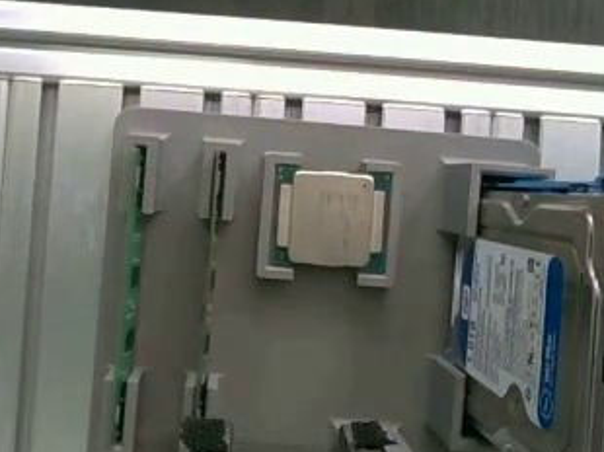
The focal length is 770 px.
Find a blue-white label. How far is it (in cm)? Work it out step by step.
Location: (507, 285)
Edges: (501, 395), (511, 245)
Span in pixels = √((511 - 501)² + (395 - 245)²) = 150 px
Physical span ≈ 5.8 cm
Depth = focal length · physical span / span in pixels = 770 · 5.8 / 150 = 29.8 cm
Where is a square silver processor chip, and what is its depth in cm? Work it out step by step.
Location: (330, 221)
Edges: (279, 219), (380, 219)
Span in pixels = 380 - 279 = 101 px
Physical span ≈ 4.7 cm
Depth = focal length · physical span / span in pixels = 770 · 4.7 / 101 = 35.8 cm
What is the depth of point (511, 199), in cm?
30.5
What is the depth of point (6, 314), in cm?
37.2
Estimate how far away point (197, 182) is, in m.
0.37
